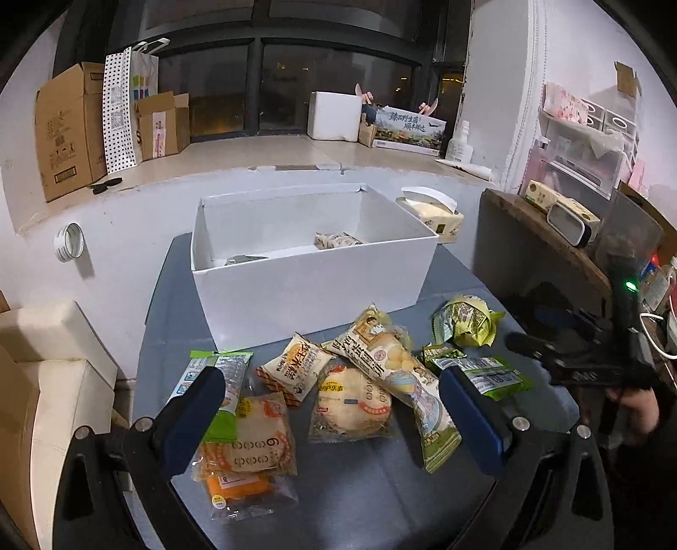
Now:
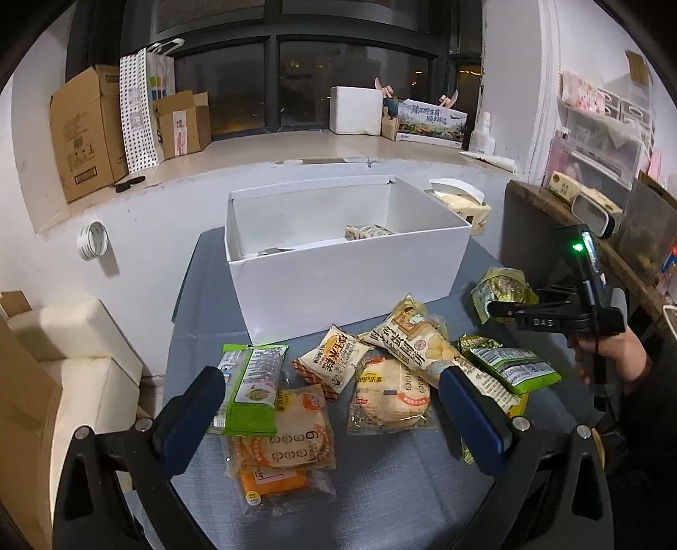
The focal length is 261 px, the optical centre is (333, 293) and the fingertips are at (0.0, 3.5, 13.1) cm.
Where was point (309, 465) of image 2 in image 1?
[270, 471]
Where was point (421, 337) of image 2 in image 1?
[381, 348]
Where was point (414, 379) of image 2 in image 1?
[375, 388]
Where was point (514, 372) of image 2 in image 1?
[478, 382]
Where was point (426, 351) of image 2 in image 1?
[385, 361]
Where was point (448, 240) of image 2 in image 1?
[415, 251]
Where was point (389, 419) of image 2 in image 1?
[350, 427]
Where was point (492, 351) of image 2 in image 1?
[455, 361]
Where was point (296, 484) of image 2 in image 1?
[259, 489]
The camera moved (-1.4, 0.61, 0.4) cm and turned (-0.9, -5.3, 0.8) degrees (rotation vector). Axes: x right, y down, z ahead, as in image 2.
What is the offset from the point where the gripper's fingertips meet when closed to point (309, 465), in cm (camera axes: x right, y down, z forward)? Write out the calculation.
Match in image 1: (270, 471)
Lens distortion: too large to triangulate
Depth by eye ~ 17.8 cm
Right of the camera ~ -2.0 cm
Down from the camera ~ 14.0 cm
Offset = (right, down, depth) - fingertips = (-2.0, 14.0, 17.8) - (0.0, 3.5, 13.1) = (-2.0, 10.5, 4.7) cm
Would closing now pinch that exact spot? no
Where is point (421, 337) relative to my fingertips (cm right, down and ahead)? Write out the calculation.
Match in image 1: (381, 348)
Lens distortion: too large to triangulate
Depth by eye ~ 23.2 cm
Right of the camera ~ 8.2 cm
Down from the camera ~ 4.2 cm
Offset = (right, down, depth) - fingertips = (8.2, 4.2, 23.2) - (0.0, 3.5, 13.1) = (8.2, 0.7, 10.1) cm
Would closing now pinch that exact spot? no
